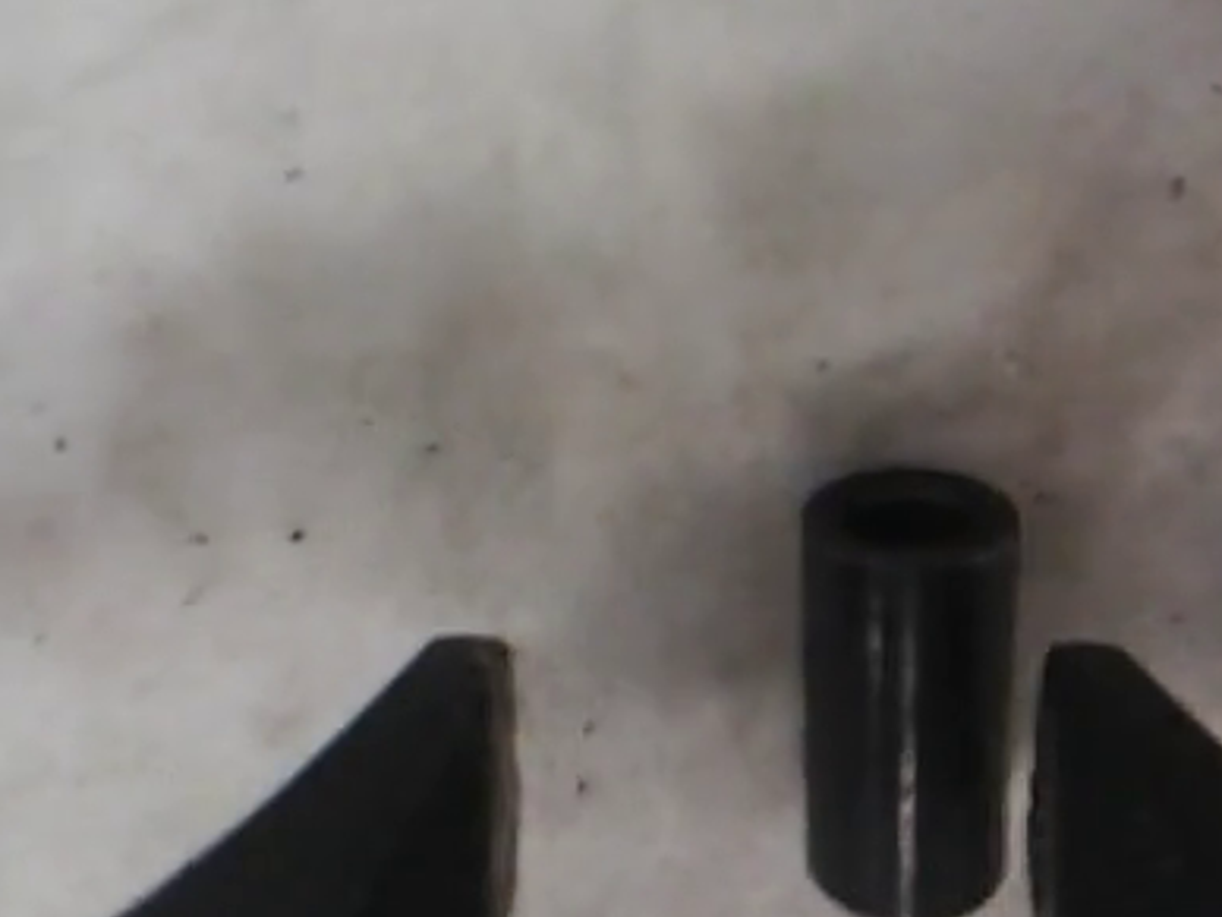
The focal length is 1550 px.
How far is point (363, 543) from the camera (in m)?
0.14
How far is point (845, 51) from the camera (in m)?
0.13
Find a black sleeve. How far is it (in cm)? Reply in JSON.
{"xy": [911, 694], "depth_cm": 12.1}
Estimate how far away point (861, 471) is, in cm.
13.8
